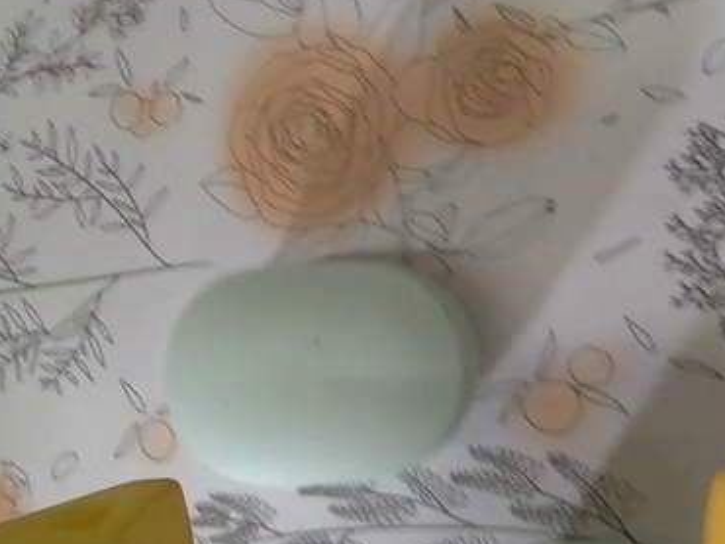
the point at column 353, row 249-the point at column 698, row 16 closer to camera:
The point at column 698, row 16.
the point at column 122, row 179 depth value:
18.7 cm.
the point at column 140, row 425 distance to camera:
18.3 cm.
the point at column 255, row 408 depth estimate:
14.5 cm.
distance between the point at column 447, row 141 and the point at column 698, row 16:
5.6 cm.
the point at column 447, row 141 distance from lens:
16.0 cm.
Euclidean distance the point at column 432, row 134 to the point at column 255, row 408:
6.6 cm.
